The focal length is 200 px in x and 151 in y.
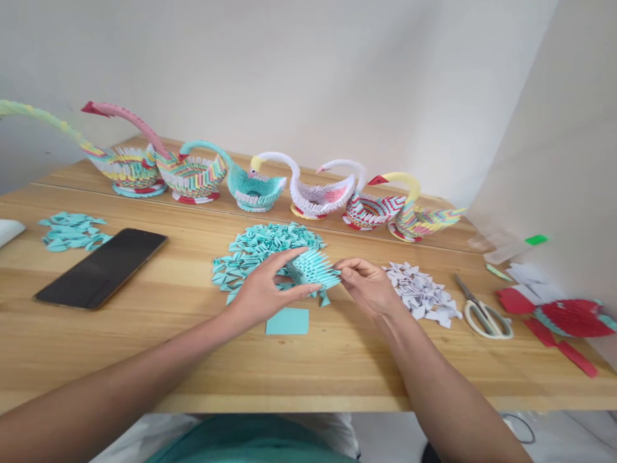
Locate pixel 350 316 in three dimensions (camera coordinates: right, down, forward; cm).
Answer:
(7.0, 19.0, 34.8)

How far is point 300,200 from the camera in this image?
1.475 feet

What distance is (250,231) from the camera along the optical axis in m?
0.41

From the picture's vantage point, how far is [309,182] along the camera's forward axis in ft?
2.18

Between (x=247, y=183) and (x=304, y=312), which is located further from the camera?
(x=247, y=183)

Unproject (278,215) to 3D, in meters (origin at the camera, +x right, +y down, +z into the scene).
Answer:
(-0.076, -0.053, 0.504)

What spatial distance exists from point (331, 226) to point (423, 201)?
1.806 ft

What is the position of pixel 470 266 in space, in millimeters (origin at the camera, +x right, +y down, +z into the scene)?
(431, 124, 558)

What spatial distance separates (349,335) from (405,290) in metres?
0.17

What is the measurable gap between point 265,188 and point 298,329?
40.1 cm

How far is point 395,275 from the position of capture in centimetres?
44.9

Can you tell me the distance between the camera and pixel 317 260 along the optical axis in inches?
10.51

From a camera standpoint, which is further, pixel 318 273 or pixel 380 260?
pixel 380 260

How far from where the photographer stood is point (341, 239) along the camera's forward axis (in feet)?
1.64

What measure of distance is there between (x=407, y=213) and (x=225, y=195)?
1.494 ft

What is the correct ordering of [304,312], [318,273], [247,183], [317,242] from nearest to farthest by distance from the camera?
[318,273]
[304,312]
[317,242]
[247,183]

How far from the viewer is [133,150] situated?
401mm

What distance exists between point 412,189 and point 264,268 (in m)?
0.41

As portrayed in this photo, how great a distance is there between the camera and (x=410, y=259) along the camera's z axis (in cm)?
51.1

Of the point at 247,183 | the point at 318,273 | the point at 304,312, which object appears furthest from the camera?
the point at 247,183

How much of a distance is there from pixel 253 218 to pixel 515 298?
2.144 feet

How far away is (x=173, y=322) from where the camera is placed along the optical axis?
10.62 inches
